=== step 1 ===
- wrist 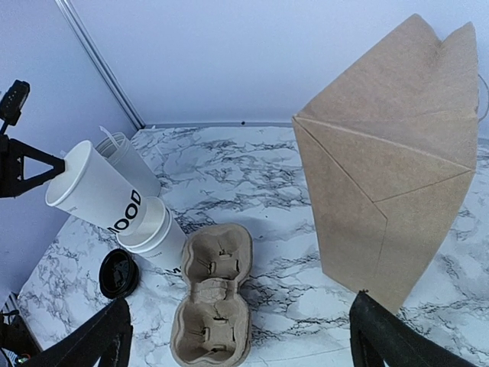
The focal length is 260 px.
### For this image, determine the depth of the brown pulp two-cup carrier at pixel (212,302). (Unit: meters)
Roughly 0.316 m.

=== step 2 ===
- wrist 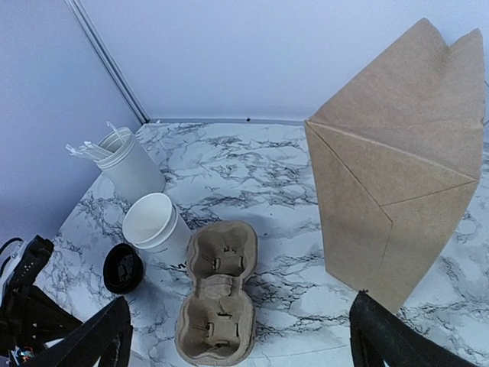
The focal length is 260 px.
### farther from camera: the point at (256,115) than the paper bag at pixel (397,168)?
Yep.

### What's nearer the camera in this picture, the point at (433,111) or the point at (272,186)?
It looks like the point at (433,111) is nearer.

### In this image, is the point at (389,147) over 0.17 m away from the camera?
Nope.

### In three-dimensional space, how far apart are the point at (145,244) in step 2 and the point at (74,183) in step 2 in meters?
Best guess: 0.560 m.

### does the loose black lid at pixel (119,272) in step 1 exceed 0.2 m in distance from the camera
Yep.

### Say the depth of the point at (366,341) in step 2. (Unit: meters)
Its depth is about 0.079 m.

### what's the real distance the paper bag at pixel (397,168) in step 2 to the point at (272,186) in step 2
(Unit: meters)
About 0.360 m.

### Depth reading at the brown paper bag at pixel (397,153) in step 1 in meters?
It's 0.125 m away.

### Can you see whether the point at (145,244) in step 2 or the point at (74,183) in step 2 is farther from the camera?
The point at (74,183) in step 2 sits farther back.

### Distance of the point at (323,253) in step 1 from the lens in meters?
About 0.292 m from the camera.

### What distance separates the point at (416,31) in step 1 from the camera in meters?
Depth: 0.242 m.

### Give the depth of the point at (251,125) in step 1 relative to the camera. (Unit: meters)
The point at (251,125) in step 1 sits about 0.673 m away.

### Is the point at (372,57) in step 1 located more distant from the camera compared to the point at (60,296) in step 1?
Nope.

